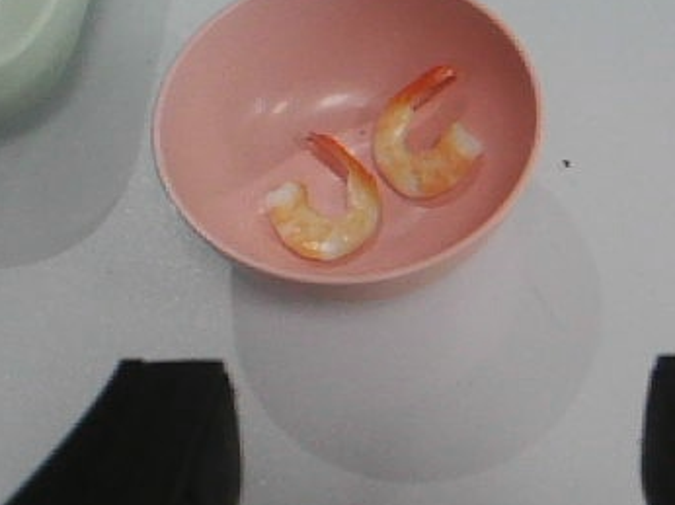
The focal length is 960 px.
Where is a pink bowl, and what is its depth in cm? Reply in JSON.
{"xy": [311, 53], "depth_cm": 37.8}
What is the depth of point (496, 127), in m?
0.360
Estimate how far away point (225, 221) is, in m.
0.346
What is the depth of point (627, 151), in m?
0.391
